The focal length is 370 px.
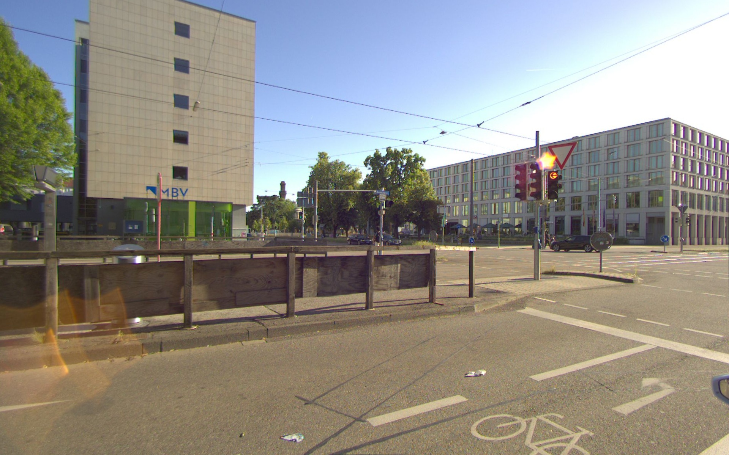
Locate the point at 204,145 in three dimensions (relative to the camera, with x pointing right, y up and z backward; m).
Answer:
(-16.03, 8.03, -36.85)

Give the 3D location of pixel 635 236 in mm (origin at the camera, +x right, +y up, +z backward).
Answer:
(51570, -1080, -71865)

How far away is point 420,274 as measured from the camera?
7153 mm

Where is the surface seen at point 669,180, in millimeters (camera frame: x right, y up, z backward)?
(56903, 9004, -70374)

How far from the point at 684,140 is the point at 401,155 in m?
57.2

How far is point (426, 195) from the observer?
2288 inches

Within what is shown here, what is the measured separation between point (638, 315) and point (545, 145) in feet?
18.6

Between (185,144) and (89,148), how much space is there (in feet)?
24.8

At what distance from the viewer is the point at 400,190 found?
206ft

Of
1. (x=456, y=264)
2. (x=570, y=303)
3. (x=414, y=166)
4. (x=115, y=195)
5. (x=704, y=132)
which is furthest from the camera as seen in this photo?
(x=704, y=132)

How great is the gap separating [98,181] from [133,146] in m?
4.10

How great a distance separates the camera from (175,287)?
4.99 meters

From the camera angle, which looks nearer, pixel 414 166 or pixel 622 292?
pixel 622 292

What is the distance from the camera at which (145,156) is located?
34323mm

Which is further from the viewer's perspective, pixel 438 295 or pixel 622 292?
pixel 622 292

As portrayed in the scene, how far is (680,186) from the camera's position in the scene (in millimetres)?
72913

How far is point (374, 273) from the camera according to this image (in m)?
6.65

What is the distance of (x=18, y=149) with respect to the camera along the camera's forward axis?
25.8 m

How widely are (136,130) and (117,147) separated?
7.31 ft

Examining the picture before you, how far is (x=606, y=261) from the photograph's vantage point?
18.6 meters

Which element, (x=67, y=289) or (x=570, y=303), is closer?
(x=67, y=289)

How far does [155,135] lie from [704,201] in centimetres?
10144

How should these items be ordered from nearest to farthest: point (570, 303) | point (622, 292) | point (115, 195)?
point (570, 303) → point (622, 292) → point (115, 195)
